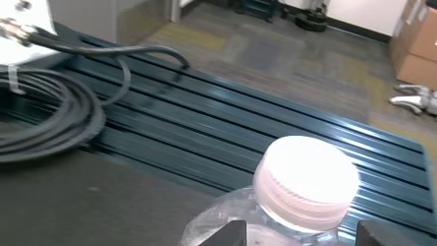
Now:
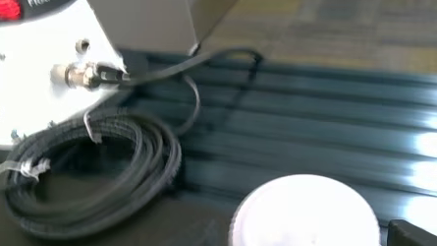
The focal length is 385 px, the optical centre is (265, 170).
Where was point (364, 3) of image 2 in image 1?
[281, 60]
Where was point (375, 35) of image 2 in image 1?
[285, 90]
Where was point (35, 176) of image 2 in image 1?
out of view
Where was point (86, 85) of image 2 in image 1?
[21, 38]
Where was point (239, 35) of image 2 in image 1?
hidden
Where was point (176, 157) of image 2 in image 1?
[98, 122]
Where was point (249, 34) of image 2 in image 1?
hidden
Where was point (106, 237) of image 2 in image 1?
[18, 171]
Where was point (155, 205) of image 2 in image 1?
[72, 154]
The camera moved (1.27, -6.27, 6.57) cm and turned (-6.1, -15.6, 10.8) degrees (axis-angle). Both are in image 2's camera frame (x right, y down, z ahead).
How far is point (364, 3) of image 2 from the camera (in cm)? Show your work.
Match in image 1: (281, 60)
Lens distortion: small
Without the rotation = (281, 60) rotated by (6.1, 15.6, -10.8) degrees = (365, -3)
Disparity in y = -3 - 3 = -6 px, too small to triangulate
Depth by eye ≈ 257.5 cm
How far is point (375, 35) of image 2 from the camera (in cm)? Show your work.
Match in image 1: (285, 90)
Lens distortion: small
Without the rotation = (285, 90) rotated by (6.1, 15.6, -10.8) degrees = (375, 28)
Disparity in y = 28 - 35 = -7 px, too small to triangulate
Depth by eye ≈ 224.3 cm
